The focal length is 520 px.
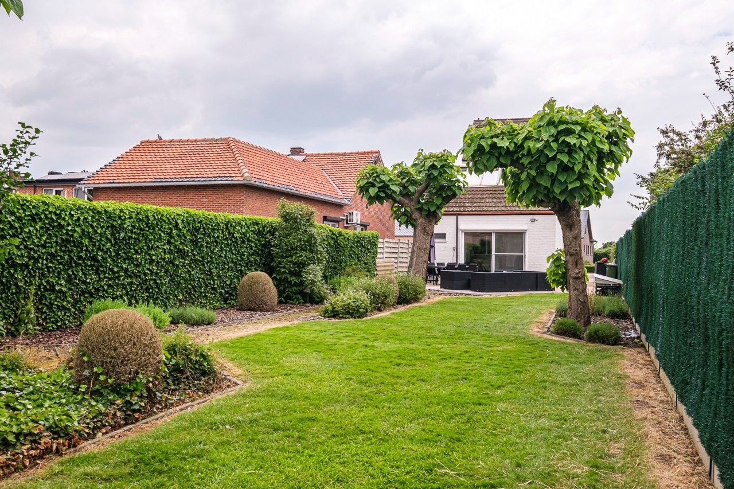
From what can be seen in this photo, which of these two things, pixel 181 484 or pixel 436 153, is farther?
pixel 436 153

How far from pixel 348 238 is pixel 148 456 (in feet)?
45.3

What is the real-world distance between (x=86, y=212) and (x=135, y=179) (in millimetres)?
11367

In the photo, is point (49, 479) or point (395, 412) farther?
point (395, 412)

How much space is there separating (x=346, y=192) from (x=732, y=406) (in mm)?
23308

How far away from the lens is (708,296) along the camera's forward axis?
3.75 meters

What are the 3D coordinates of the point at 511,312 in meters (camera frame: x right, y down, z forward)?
(3.77, 1.76, 13.51)

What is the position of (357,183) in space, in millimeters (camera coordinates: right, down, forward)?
(-317, -2039, 17391)

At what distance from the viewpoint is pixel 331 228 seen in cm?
1661

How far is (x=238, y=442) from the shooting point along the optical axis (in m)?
4.27

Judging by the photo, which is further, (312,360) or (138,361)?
(312,360)

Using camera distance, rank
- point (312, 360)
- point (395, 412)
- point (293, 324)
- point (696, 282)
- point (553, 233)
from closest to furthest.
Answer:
point (696, 282) → point (395, 412) → point (312, 360) → point (293, 324) → point (553, 233)

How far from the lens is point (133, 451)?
4.07m

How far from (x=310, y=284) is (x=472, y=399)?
29.3 feet

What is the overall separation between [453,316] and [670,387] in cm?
659

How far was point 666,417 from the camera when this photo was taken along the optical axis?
510 centimetres

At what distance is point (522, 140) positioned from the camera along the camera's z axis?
970cm

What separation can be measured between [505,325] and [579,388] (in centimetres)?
505

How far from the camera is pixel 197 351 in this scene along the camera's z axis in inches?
236

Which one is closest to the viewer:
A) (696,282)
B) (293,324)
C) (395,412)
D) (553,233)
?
(696,282)

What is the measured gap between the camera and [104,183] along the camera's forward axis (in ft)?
64.1

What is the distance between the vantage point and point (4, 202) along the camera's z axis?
4.81 m

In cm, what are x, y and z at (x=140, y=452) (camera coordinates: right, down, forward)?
(-178, 163, 406)
